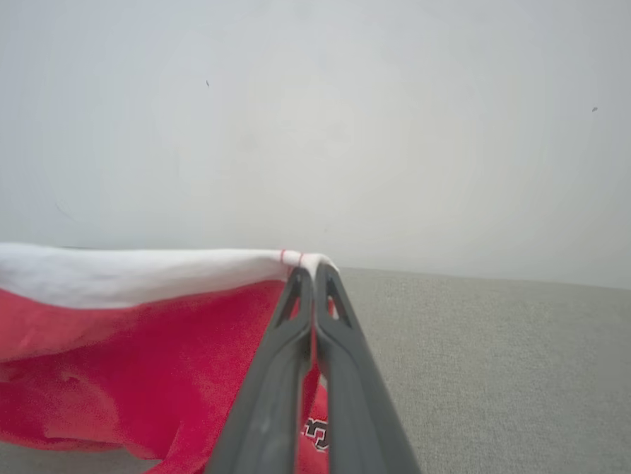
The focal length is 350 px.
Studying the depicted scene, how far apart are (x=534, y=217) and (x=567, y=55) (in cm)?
21.3

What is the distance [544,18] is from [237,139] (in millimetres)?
448

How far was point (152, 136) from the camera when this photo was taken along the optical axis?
0.61 m

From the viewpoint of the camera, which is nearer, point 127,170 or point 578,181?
point 578,181

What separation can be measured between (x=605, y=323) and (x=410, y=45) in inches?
16.11

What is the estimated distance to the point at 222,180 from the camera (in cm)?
61.0

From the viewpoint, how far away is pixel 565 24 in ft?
1.37

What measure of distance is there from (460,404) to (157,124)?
0.60 meters

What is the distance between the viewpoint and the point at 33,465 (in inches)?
8.96

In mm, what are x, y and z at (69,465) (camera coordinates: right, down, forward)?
(-173, 159, 227)

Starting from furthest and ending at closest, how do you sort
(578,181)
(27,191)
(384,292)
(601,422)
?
(27,191) > (578,181) > (384,292) > (601,422)

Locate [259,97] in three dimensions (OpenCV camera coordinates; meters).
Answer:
(-0.084, -0.212, 0.545)

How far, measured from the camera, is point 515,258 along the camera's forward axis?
1.753ft

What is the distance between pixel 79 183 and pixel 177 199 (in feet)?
0.69

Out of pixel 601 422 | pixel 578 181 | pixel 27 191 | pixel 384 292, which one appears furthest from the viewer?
pixel 27 191

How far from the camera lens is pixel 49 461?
0.754 ft

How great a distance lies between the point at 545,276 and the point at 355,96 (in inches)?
16.02

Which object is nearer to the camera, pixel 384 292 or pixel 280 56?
pixel 384 292

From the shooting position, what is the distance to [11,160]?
0.70 metres

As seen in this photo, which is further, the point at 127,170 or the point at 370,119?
the point at 127,170

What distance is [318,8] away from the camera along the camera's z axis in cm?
48.5

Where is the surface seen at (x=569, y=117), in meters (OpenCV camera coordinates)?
(0.335, -0.159, 0.449)

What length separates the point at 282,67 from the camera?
522 mm
